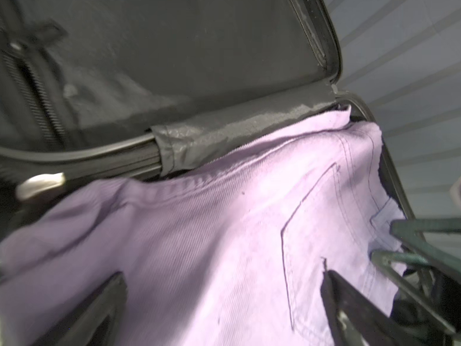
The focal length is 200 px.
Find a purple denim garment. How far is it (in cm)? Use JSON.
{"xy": [218, 240], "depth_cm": 12.8}
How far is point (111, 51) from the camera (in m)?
0.128
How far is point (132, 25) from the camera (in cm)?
14.2
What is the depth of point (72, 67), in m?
0.113
